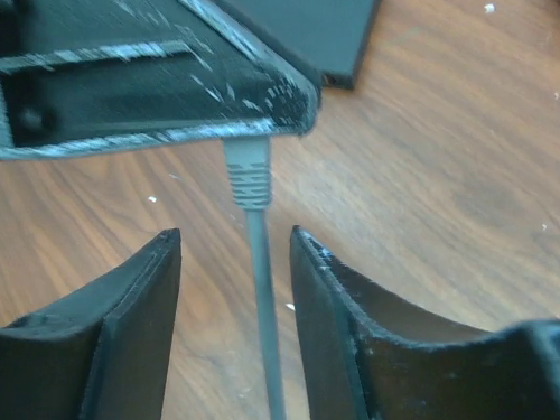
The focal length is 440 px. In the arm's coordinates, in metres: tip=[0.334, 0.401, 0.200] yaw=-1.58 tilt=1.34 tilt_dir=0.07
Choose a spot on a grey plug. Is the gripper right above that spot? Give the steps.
Grey plug: at (248, 177)
Spot straight below the gripper: (320, 318)
Error right in the image ≈ 0.015 m, ignoring height (the point only appears left of the landing spot because of the viewpoint)
Error up in the image ≈ 0.006 m
Image right, in the arm's axes = (cos(yaw), sin(yaw)) = (cos(-1.58), sin(-1.58)) = (-0.009, -1.000)
Image up, in the arm's axes = (-sin(yaw), cos(yaw)) = (1.000, -0.009)
Move = error right × image right + error up × image up = 0.015 × (-0.009, -1.000) + 0.006 × (1.000, -0.009) = (0.006, -0.015) m
New position = tip + move = (0.334, 0.401) + (0.006, -0.015) = (0.340, 0.386) m
Distance to move = √(0.006² + (-0.015)²) = 0.016 m
Lined up (within 0.02 m)? 0.016 < 0.02, so yes
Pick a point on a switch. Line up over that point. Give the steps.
Switch: at (301, 17)
Spot straight below the gripper: (320, 318)
Error right in the image ≈ 0.011 m, ignoring height (the point only appears left of the landing spot because of the viewpoint)
Error up in the image ≈ 0.232 m
Image right, in the arm's axes = (cos(yaw), sin(yaw)) = (cos(-1.58), sin(-1.58)) = (-0.009, -1.000)
Image up, in the arm's axes = (-sin(yaw), cos(yaw)) = (1.000, -0.009)
Move = error right × image right + error up × image up = 0.011 × (-0.009, -1.000) + 0.232 × (1.000, -0.009) = (0.232, -0.013) m
New position = tip + move = (0.334, 0.401) + (0.232, -0.013) = (0.566, 0.388) m
Distance to move = √(0.232² + (-0.013)²) = 0.232 m
Already lined up (within 0.02 m)? 0.232 ≥ 0.02, so no
